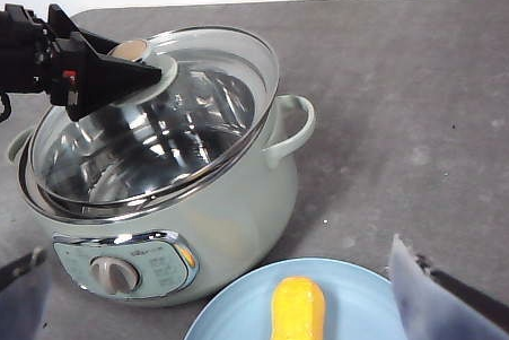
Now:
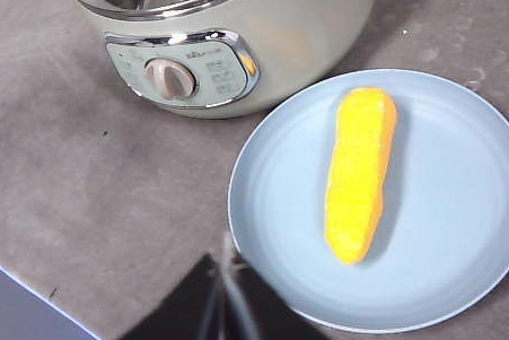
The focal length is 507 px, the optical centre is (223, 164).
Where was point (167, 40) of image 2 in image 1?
[113, 240]
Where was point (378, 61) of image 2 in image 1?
[305, 248]
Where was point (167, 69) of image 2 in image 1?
[112, 266]
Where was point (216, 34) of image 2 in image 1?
[158, 234]
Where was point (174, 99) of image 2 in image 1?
[118, 293]
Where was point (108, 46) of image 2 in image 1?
[55, 245]
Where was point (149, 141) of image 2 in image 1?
[91, 332]
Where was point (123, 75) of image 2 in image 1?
[69, 270]
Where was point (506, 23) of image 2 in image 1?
[408, 214]
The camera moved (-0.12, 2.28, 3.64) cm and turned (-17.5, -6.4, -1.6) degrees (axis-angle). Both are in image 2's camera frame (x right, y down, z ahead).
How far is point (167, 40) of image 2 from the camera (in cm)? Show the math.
In image 1: (113, 240)
Lens distortion: small
Without the rotation = (113, 240) rotated by (17.5, 6.4, 1.6) degrees = (172, 82)
Parallax in y = 82 − 40 = 42 px
Pixels from centre = 82 − 164 = -82 px
Depth = (focal length × move down − pixels from centre × move ahead) / parallax = (507 × 2.28 − (-82) × 3.64) / 42 = (1155.96 − (-298.48)) / 42 = 1454.44 / 42 = 34.6 cm
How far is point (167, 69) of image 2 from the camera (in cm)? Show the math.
In image 1: (112, 266)
Lens distortion: small
Without the rotation = (112, 266) rotated by (17.5, 6.4, 1.6) degrees = (171, 107)
Parallax in y = 107 − 69 = 38 px
Pixels from centre = 107 − 164 = -57 px
Depth = (focal length × move down − pixels from centre × move ahead) / parallax = (507 × 2.28 − (-57) × 3.64) / 38 = (1155.96 − (-207.48)) / 38 = 1363.44 / 38 = 35.9 cm
